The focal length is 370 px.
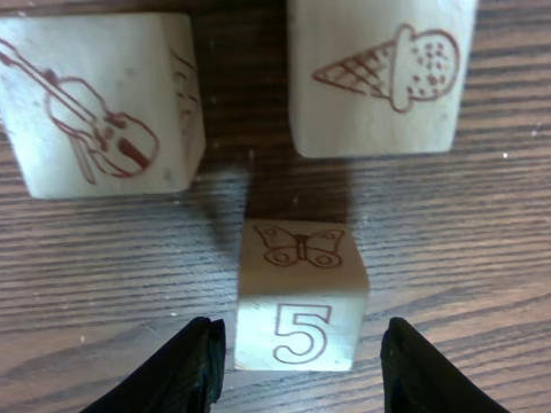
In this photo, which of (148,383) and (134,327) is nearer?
(148,383)

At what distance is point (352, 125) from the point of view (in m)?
0.067

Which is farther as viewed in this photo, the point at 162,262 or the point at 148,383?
the point at 162,262

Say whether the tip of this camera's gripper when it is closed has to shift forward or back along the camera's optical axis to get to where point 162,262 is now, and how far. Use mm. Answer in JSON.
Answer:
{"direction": "forward", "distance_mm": 20}

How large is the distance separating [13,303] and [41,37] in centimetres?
9.6

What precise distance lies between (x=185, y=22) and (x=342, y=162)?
52 millimetres

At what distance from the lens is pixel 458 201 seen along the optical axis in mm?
109

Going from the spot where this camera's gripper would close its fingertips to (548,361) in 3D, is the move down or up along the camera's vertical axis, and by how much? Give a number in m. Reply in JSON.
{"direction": "down", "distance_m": 0.029}

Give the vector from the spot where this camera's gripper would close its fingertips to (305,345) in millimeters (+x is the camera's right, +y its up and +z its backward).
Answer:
(4, 0, 4)

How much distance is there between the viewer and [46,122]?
6.4cm

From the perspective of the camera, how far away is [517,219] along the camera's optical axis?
4.44 inches

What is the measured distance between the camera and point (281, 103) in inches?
3.72

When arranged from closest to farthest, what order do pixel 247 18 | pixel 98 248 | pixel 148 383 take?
pixel 148 383, pixel 247 18, pixel 98 248

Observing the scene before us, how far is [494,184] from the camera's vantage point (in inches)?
4.21

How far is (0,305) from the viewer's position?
0.395ft

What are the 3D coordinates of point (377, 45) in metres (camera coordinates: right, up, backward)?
(0.017, 0.027, -0.061)

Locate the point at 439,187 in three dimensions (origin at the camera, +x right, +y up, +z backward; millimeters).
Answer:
(48, 6, -107)

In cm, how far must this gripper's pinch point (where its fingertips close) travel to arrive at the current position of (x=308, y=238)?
2.7

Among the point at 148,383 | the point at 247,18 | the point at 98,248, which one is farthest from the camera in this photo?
the point at 98,248

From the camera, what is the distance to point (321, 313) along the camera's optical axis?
3.43 inches

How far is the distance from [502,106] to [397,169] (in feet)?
0.104

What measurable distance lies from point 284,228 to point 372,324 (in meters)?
0.053

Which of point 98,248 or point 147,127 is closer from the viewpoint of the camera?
point 147,127

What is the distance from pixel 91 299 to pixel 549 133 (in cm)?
14.6

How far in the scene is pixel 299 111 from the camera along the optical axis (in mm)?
67

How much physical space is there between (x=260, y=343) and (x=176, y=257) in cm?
4.0

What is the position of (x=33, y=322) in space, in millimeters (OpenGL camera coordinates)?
(-79, -38, -124)
